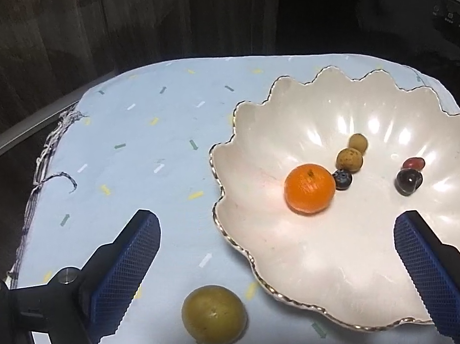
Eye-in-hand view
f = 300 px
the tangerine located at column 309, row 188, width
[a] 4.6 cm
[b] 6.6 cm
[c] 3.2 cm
a
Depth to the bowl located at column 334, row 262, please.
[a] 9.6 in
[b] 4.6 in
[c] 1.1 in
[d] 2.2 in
a
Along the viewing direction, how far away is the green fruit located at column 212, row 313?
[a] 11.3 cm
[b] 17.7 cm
b
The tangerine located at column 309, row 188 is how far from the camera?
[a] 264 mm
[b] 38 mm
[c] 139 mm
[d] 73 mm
a
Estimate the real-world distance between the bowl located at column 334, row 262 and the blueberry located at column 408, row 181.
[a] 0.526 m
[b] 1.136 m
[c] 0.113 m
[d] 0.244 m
c
